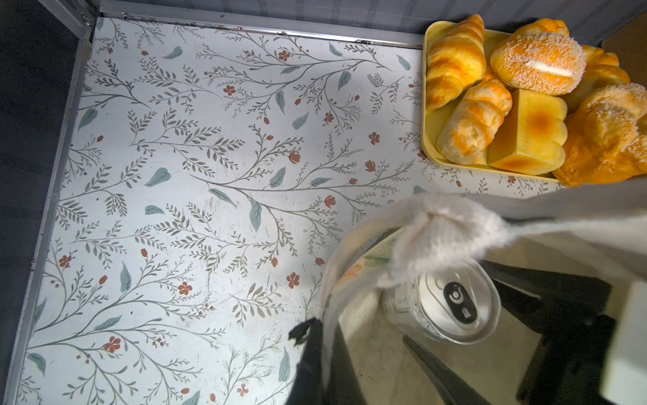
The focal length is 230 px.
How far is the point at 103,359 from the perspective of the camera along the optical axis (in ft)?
0.825

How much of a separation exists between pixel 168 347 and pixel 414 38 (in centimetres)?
53.3

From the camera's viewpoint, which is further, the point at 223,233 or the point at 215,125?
the point at 215,125

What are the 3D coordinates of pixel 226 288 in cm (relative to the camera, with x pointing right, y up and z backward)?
(-11.7, -9.6, -27.5)

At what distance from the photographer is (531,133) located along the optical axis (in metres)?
0.292

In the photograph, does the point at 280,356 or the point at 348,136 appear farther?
the point at 348,136

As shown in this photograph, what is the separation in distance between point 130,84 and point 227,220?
218 mm

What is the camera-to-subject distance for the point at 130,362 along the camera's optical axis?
0.831ft

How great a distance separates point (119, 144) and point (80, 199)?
75 mm

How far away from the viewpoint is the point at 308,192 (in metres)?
0.304

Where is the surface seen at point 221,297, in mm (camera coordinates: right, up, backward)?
(-123, -107, -273)

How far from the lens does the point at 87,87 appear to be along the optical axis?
0.298 metres

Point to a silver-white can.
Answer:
[452, 308]

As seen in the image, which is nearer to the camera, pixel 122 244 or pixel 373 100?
pixel 122 244

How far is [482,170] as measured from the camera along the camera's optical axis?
32.3cm

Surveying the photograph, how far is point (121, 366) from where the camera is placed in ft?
0.827

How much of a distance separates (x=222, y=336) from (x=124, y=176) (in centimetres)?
22.2

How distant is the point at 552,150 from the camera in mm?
290
